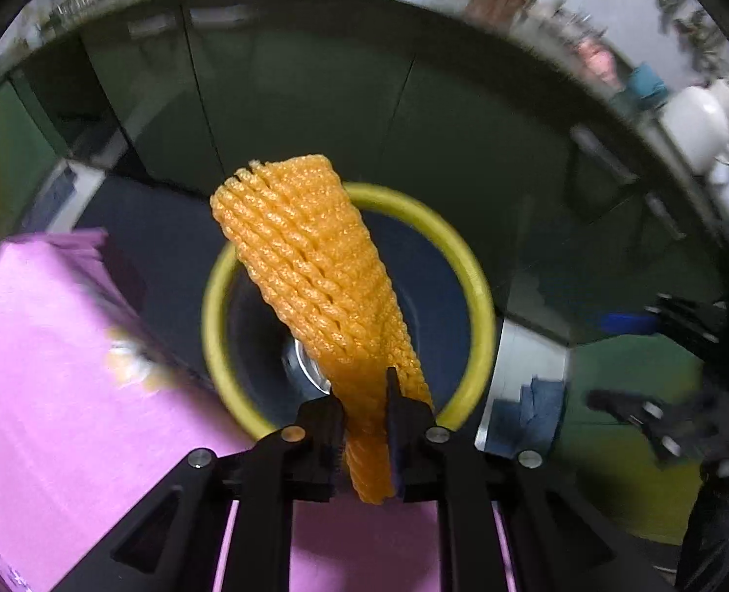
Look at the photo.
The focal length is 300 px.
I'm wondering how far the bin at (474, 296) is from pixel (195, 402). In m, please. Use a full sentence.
Taking depth into account, pixel (195, 402) and the bin at (474, 296) are 0.233 meters apart.
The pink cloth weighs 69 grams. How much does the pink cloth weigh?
69 grams
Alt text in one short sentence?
A robot gripper holds a piece of orange foam netting over a black bin with a yellow rim.
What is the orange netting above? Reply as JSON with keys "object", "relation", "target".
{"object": "orange netting", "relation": "above", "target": "black bin with yellow rim"}
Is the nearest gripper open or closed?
Closed around an object
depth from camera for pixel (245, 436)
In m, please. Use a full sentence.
The camera depth at pixel (245, 436) is 0.170 meters.
